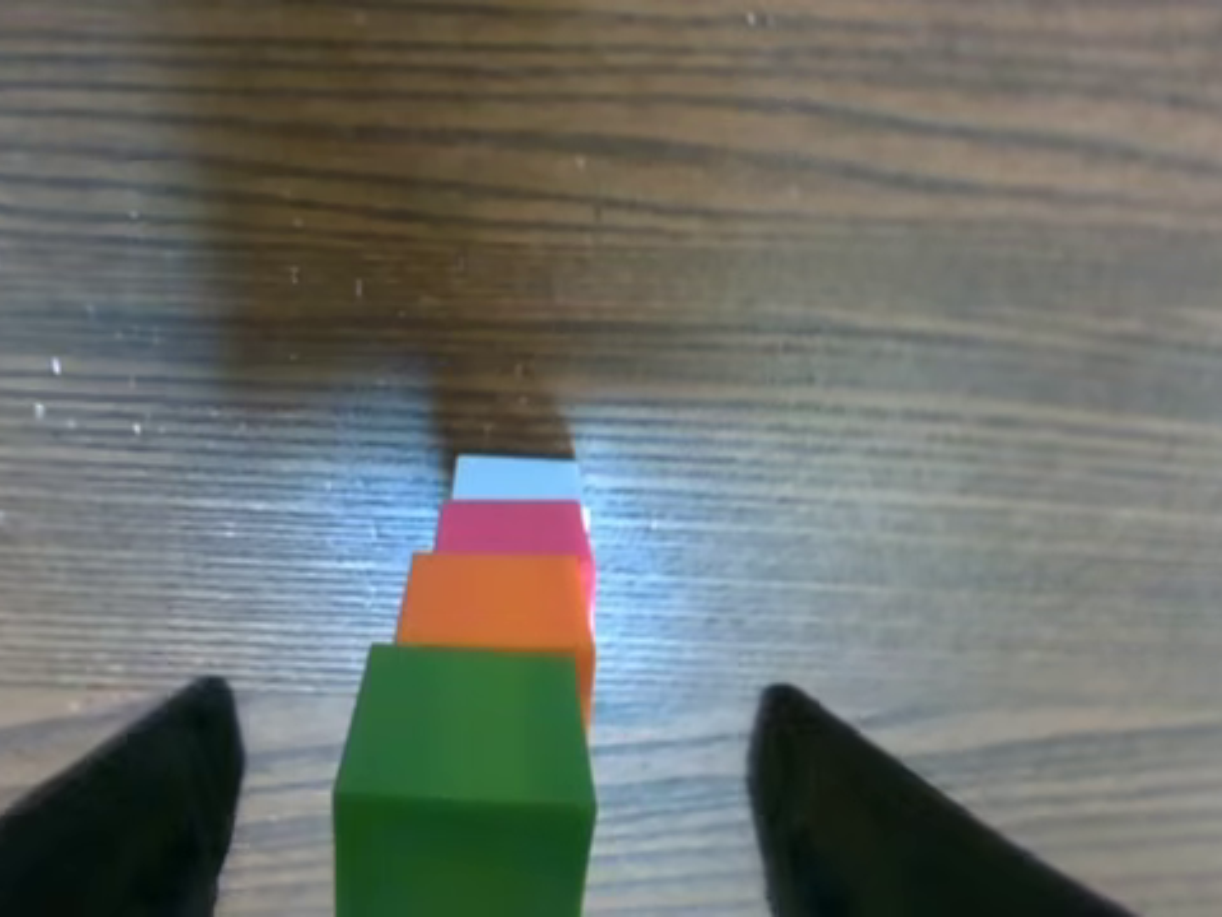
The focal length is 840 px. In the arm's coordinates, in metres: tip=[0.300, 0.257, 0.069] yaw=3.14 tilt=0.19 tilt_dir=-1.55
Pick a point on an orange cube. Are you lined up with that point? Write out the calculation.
Orange cube: at (495, 610)
Going straight down, the gripper lands at: (493, 723)
Offset right in the image: about 0.000 m
Offset up in the image: about 0.006 m
Image right, in the arm's axes = (cos(yaw), sin(yaw)) = (cos(3.14), sin(3.14)) = (-1.000, 0.002)
Image up, in the arm's axes = (-sin(yaw), cos(yaw)) = (-0.002, -1.000)
Move = offset right * image right + offset up * image up = 0.000 * (-1.000, 0.002) + 0.006 * (-0.002, -1.000) = (0.000, -0.006) m
Goal = tip + move = (0.300, 0.257) + (0.000, -0.006) = (0.300, 0.251) m
Length of the move = sqrt(0.000^2 + (-0.006)^2) = 0.006 m
Lined up (within 0.02 m)? 0.006 < 0.02, so yes
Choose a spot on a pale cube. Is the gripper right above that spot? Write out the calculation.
Pale cube: at (515, 477)
Going straight down, the gripper lands at: (493, 723)
Offset right in the image: about 0.004 m
Offset up in the image: about 0.004 m
Image right, in the arm's axes = (cos(yaw), sin(yaw)) = (cos(3.14), sin(3.14)) = (-1.000, 0.002)
Image up, in the arm's axes = (-sin(yaw), cos(yaw)) = (-0.002, -1.000)
Move = offset right * image right + offset up * image up = 0.004 * (-1.000, 0.002) + 0.004 * (-0.002, -1.000) = (-0.004, -0.004) m
Goal = tip + move = (0.300, 0.257) + (-0.004, -0.004) = (0.296, 0.253) m
Length of the move = sqrt((-0.004)^2 + (-0.004)^2) = 0.006 m
Lined up (within 0.02 m)? 0.006 < 0.02, so yes
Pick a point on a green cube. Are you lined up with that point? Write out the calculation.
Green cube: at (464, 762)
Going straight down, the gripper lands at: (493, 723)
Offset right in the image: about -0.002 m
Offset up in the image: about 0.005 m (measured parallel to the ground, though from here the point appears below the landing spot)
Image right, in the arm's axes = (cos(yaw), sin(yaw)) = (cos(3.14), sin(3.14)) = (-1.000, 0.002)
Image up, in the arm's axes = (-sin(yaw), cos(yaw)) = (-0.002, -1.000)
Move = offset right * image right + offset up * image up = -0.002 * (-1.000, 0.002) + 0.005 * (-0.002, -1.000) = (0.002, -0.005) m
Goal = tip + move = (0.300, 0.257) + (0.002, -0.005) = (0.302, 0.252) m
Length of the move = sqrt(0.002^2 + (-0.005)^2) = 0.005 m
Lined up (within 0.02 m)? 0.005 < 0.02, so yes
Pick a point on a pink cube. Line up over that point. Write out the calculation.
Pink cube: at (510, 531)
Going straight down, the gripper lands at: (493, 723)
Offset right in the image: about 0.002 m
Offset up in the image: about 0.007 m
Image right, in the arm's axes = (cos(yaw), sin(yaw)) = (cos(3.14), sin(3.14)) = (-1.000, 0.002)
Image up, in the arm's axes = (-sin(yaw), cos(yaw)) = (-0.002, -1.000)
Move = offset right * image right + offset up * image up = 0.002 * (-1.000, 0.002) + 0.007 * (-0.002, -1.000) = (-0.002, -0.007) m
Goal = tip + move = (0.300, 0.257) + (-0.002, -0.007) = (0.298, 0.250) m
Length of the move = sqrt((-0.002)^2 + (-0.007)^2) = 0.007 m
Lined up to begin with (within 0.02 m)? 0.007 < 0.02, so yes
